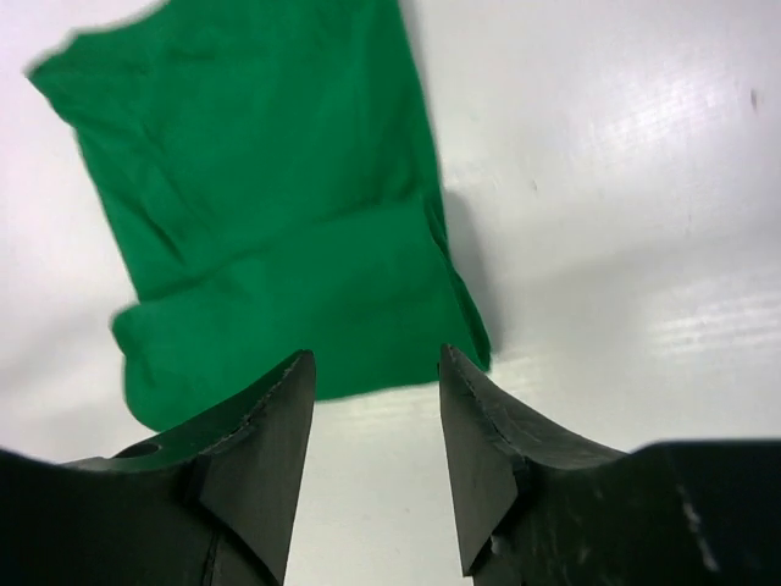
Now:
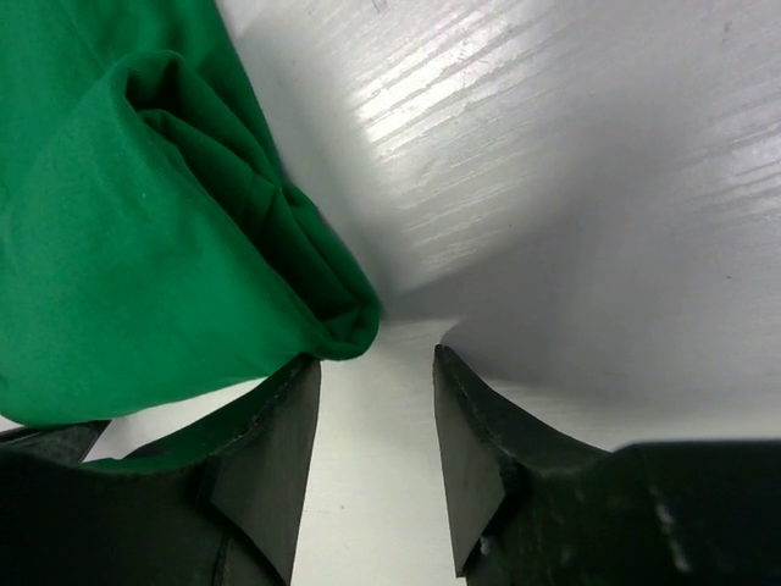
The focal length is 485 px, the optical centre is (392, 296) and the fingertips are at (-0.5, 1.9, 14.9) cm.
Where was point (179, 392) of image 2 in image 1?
[345, 393]
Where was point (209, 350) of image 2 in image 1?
[386, 366]
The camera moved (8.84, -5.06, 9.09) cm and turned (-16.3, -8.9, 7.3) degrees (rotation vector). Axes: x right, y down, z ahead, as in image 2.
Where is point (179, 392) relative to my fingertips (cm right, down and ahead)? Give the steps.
Same point in image 1: (345, 393)
Lens distortion: small
With the camera's turn undone = (345, 393) rotated by (16.3, 8.9, -7.3) degrees = (425, 254)
Disparity in x = 425 - 179 = 246 px
Pixels from centre = 425 - 392 = 33 px
Depth = (focal length * move right - pixels from centre * move ahead) / disparity = (485 * 8.84 - 33 * 9.09) / 246 = (4287.4 - 299.97) / 246 = 3987.43 / 246 = 16.2 cm
Right of the camera = (x - centre x) * depth / focal length = (179 - 392) * 16.2 / 485 = -7.1 cm
Down from the camera = (y - centre y) * depth / focal length = (392 - 296) * 16.2 / 485 = 3.2 cm
From the fingertips = (right, down, depth) - fingertips = (-7.1, 3.2, 16.2) - (-0.5, 1.9, 14.9) = (-6.6, 1.3, 1.3) cm
Between the fingers? no
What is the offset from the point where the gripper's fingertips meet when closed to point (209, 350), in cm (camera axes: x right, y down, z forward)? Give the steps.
Same point in image 1: (386, 366)
Lens distortion: small
With the camera's turn undone = (386, 366) rotated by (16.3, 8.9, -7.3) degrees = (462, 222)
Disparity in x = 462 - 209 = 253 px
Pixels from centre = 462 - 392 = 70 px
Depth = (focal length * move right - pixels from centre * move ahead) / disparity = (485 * 8.84 - 70 * 9.09) / 253 = (4287.4 - 636.3) / 253 = 3651.1 / 253 = 14.4 cm
Right of the camera = (x - centre x) * depth / focal length = (209 - 392) * 14.4 / 485 = -5.4 cm
Down from the camera = (y - centre y) * depth / focal length = (350 - 296) * 14.4 / 485 = 1.6 cm
From the fingertips = (right, down, depth) - fingertips = (-5.4, 1.6, 14.4) - (-0.5, 1.9, 14.9) = (-4.9, -0.3, -0.5) cm
Between the fingers? maybe
